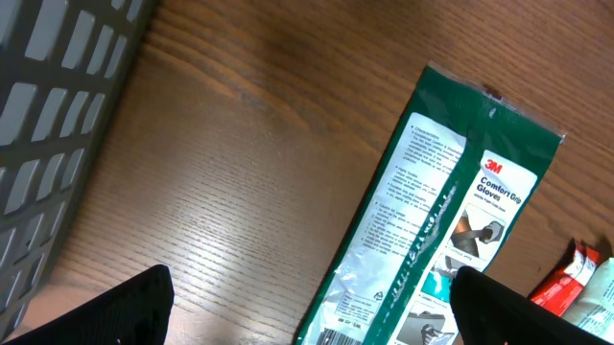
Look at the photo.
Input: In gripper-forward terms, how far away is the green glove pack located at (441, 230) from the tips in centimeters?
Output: 14.0cm
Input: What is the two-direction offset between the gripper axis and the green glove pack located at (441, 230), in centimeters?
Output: 11.0cm to the right; 8.4cm down
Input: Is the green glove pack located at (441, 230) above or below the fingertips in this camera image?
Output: above
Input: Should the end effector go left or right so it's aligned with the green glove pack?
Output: right
